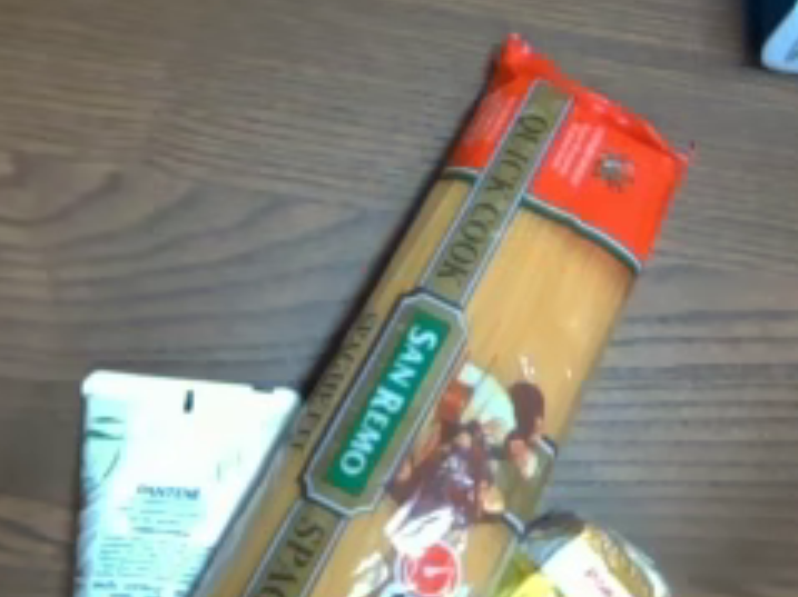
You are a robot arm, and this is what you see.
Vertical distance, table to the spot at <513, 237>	4 cm
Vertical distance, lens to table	40 cm
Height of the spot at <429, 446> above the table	6 cm
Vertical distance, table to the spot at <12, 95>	0 cm
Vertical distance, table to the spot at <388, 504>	6 cm
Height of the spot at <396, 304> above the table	4 cm
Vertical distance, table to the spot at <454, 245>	4 cm
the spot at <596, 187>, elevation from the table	4 cm
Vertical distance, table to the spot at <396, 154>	0 cm
